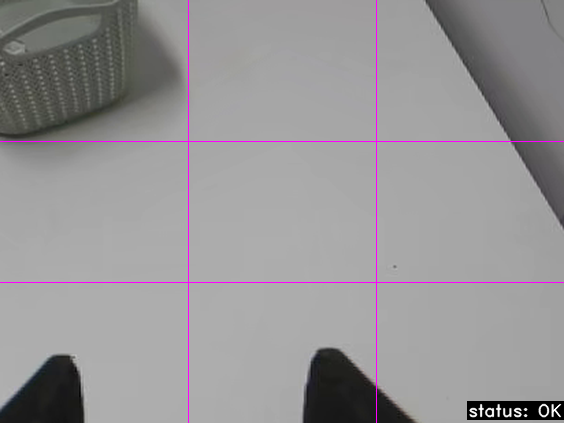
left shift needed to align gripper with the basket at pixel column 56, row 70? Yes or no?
Yes
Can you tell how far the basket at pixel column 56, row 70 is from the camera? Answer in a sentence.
The distance between the lens and the basket at pixel column 56, row 70 is 45.1 cm.
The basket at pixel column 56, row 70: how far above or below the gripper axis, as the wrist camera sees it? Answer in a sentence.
In the wrist camera image, the vertical offset of the basket at pixel column 56, row 70 from the gripper's pointing line is 0.3 cm up.
